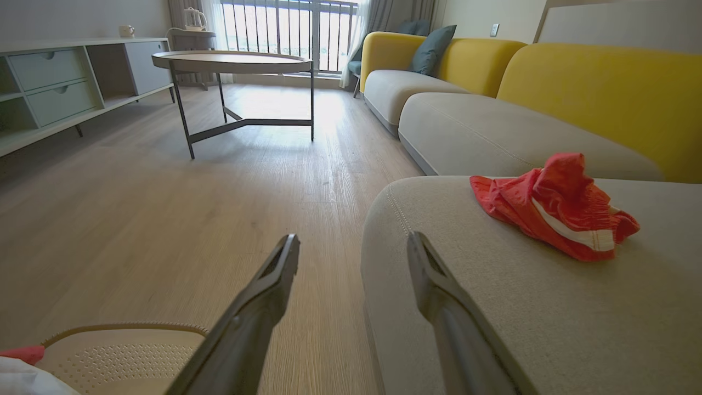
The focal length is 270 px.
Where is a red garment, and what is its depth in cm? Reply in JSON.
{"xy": [549, 201], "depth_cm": 30.8}
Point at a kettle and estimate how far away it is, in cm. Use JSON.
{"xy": [196, 21], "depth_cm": 280.4}
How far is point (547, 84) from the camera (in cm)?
126.3
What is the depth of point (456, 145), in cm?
98.7
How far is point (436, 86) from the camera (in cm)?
170.1
